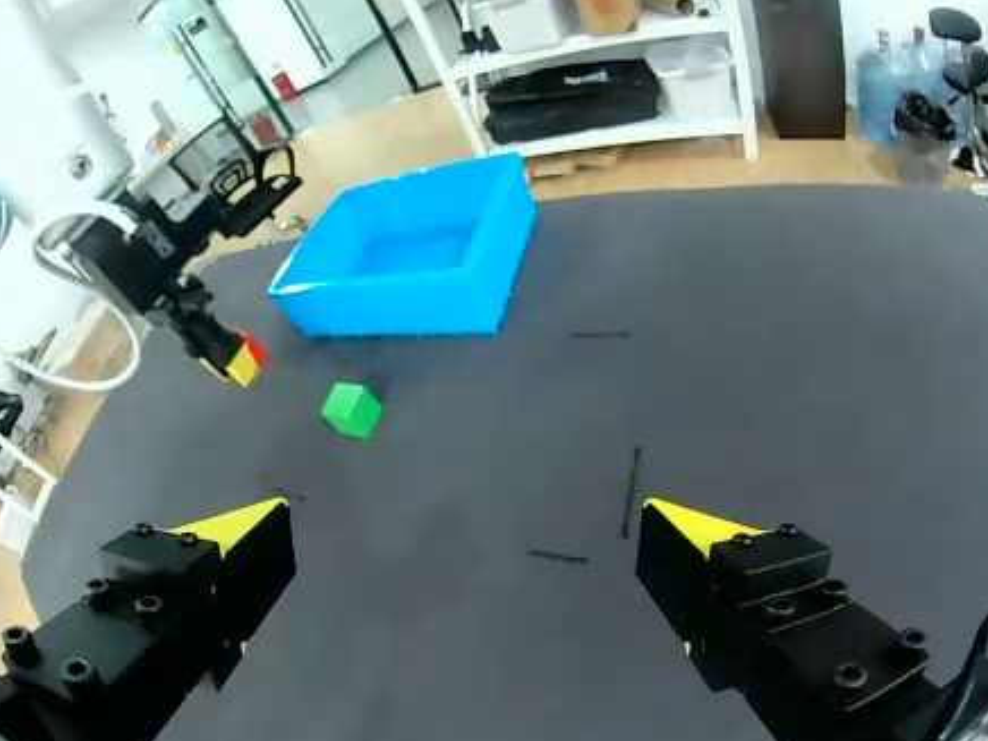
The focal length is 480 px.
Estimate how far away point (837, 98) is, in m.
1.256
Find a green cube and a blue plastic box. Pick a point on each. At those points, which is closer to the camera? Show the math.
Green cube: pixel (354, 413), depth ≈ 35.3 cm
Blue plastic box: pixel (413, 254), depth ≈ 50.6 cm
Comparison: 35.3 < 50.6
Answer: green cube
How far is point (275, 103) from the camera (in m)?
3.655
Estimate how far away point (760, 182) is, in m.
1.394
